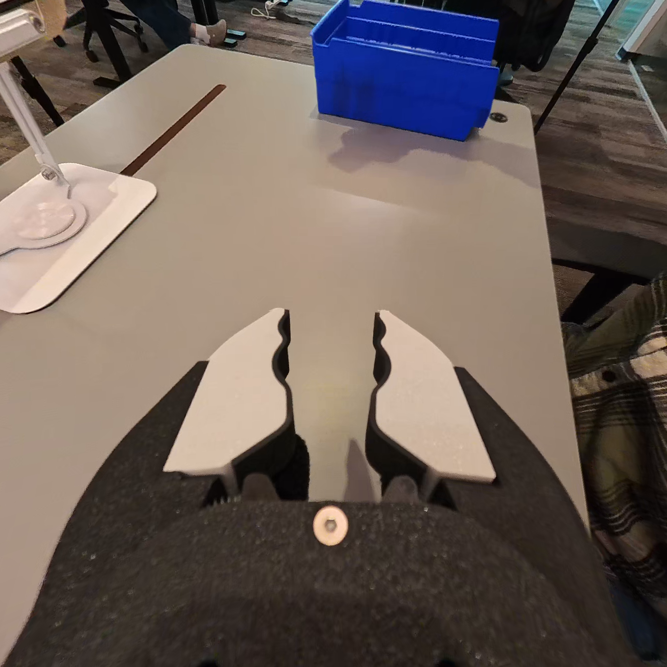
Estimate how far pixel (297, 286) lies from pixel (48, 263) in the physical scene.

~28 cm

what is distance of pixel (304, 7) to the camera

The depth is 299 cm.

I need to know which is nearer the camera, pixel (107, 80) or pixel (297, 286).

Pixel (297, 286) is closer.

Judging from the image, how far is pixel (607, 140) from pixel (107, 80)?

That's roughly 355 cm.

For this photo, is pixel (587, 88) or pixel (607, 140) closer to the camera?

Going with pixel (607, 140).

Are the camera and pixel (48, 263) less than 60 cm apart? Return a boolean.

True

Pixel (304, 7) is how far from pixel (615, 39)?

That's roughly 331 cm.

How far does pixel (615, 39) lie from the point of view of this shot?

The depth is 296 cm.

